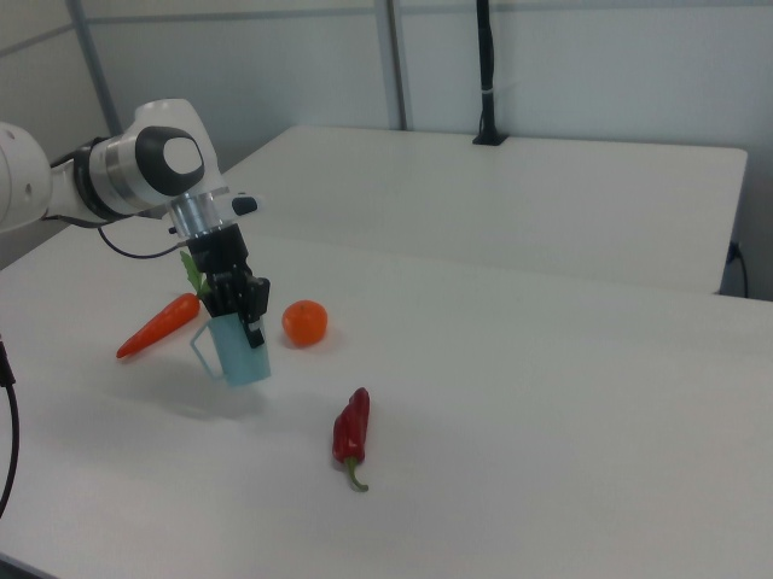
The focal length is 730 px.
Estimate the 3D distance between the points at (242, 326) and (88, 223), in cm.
24.7
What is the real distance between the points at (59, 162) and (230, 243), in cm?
23.4
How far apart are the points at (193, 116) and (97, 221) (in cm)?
18.8
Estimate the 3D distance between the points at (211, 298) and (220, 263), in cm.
8.7
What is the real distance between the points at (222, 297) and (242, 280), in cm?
5.0
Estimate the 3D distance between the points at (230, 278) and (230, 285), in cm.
1.3
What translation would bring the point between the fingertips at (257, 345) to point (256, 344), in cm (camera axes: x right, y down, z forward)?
0.0, -0.3, -1.2
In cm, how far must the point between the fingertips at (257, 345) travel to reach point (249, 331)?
3.0
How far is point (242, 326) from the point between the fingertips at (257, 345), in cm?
3.7
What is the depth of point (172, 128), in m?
0.933
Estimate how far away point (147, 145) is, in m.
0.878
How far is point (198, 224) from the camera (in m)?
0.980
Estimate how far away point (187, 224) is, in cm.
98.3
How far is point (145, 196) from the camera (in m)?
0.896
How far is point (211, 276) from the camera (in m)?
1.046
